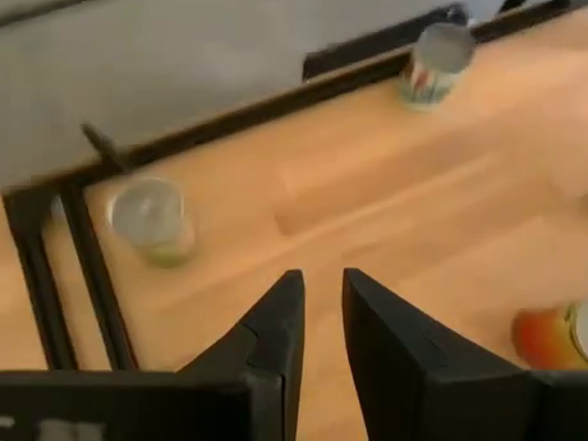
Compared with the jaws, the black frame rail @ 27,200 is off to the left.
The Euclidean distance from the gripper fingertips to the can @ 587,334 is 370mm.
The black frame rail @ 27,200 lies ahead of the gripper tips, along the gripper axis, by 326mm.
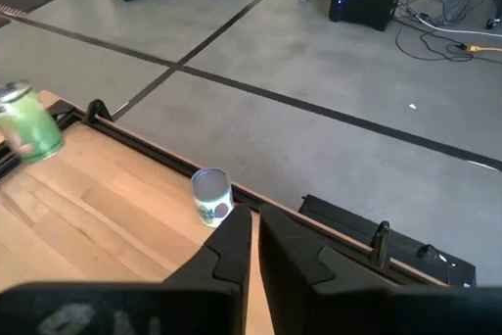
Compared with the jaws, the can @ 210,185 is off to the left.
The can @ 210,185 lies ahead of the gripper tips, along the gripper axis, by 359mm.
